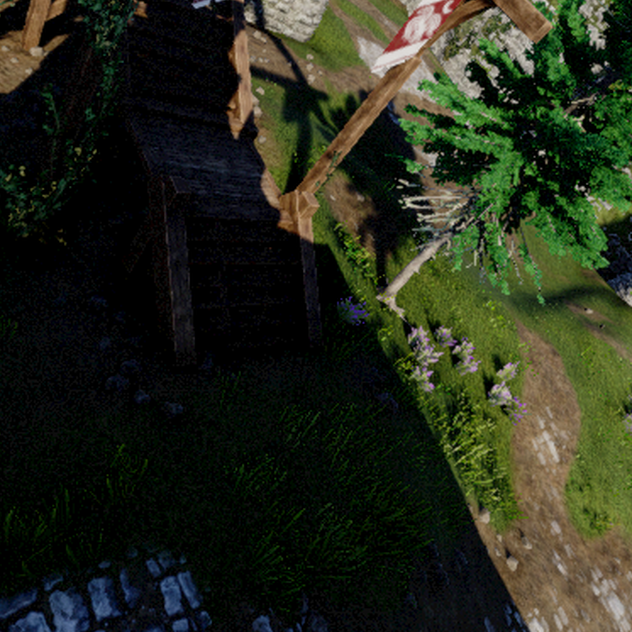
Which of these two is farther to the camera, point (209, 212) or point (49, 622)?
point (209, 212)

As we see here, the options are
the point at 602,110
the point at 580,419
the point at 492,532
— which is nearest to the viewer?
the point at 602,110

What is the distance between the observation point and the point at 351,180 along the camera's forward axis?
1696 centimetres

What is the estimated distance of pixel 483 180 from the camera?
974 cm

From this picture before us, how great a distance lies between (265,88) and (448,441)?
40.6ft

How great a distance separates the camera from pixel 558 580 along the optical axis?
507 inches

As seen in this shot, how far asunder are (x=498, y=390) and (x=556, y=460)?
2.64m

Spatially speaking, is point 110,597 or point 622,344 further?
point 622,344

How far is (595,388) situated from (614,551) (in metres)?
5.19

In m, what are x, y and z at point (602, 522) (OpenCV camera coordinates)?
(7.63, 5.48, 15.39)

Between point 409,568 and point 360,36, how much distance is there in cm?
2539

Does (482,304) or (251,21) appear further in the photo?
(251,21)

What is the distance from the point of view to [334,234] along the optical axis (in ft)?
45.7

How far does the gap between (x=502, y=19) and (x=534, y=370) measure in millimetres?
24613

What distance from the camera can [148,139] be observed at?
986 cm

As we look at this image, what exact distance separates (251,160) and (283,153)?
3.36 meters

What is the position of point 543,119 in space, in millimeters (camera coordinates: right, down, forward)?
(4797, -4238, 11579)

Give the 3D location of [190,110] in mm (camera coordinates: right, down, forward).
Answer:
(-2655, -4319, 10955)

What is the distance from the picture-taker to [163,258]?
8.78 metres

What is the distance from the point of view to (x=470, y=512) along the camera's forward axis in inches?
456

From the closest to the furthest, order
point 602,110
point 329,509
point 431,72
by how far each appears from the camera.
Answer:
point 329,509, point 602,110, point 431,72

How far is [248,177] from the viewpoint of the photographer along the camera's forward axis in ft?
36.4

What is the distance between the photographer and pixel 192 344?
8.90 m
